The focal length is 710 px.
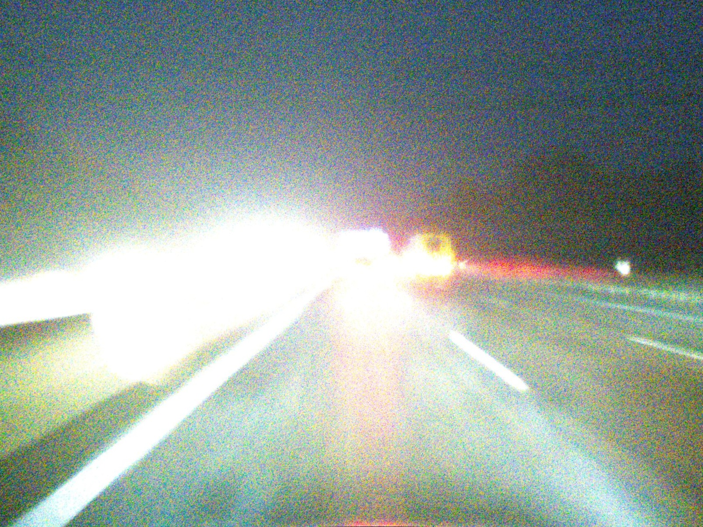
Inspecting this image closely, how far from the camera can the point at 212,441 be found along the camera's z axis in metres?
6.08

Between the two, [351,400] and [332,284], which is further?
[332,284]

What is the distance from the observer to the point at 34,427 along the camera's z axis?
6025 millimetres

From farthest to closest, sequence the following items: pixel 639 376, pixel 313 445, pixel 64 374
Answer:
pixel 639 376 → pixel 64 374 → pixel 313 445

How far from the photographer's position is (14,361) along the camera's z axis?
6.20 meters

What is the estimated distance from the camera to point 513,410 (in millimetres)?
7357

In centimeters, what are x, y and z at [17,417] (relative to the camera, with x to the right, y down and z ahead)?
(-278, 123, 599)

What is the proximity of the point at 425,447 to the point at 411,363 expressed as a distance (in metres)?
4.93

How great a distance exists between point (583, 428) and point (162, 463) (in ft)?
12.3

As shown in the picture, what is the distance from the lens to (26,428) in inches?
235

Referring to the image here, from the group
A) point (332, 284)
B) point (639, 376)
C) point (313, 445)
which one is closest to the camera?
point (313, 445)

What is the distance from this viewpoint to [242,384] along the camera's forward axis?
898 cm

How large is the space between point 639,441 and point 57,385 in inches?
215

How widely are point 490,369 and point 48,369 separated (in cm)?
600

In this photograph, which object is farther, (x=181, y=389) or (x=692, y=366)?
(x=692, y=366)

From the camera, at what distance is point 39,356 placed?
667cm

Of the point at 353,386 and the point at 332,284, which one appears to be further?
the point at 332,284

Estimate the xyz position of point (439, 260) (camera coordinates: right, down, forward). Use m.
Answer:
(8.65, -0.32, 69.53)

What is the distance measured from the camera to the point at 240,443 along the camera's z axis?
19.7ft

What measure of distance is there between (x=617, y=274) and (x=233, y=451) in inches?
1224

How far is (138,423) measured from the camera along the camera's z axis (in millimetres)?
6670

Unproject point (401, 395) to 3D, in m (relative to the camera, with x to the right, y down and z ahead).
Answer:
(0.58, 1.47, 8.25)

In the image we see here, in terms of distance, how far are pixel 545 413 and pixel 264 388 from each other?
328 centimetres
